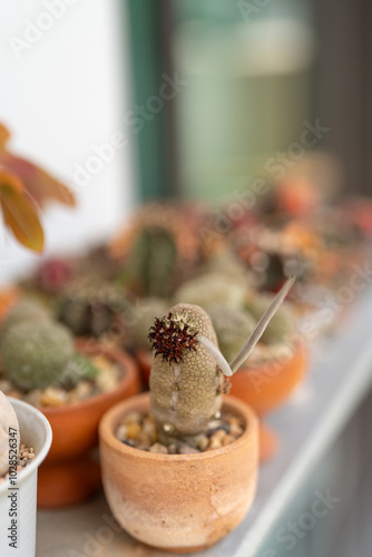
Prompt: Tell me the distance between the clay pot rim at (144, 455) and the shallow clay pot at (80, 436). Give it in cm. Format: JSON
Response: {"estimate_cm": 5.7}

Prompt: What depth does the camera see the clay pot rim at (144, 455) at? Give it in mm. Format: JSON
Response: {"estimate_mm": 421}

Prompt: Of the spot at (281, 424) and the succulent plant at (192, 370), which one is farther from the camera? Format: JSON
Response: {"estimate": "spot at (281, 424)"}

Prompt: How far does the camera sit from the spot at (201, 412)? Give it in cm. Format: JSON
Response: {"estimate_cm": 42.7}

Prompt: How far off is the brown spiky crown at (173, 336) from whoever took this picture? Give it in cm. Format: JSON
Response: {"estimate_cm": 41.1}

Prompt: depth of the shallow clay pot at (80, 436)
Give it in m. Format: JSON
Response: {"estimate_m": 0.468}

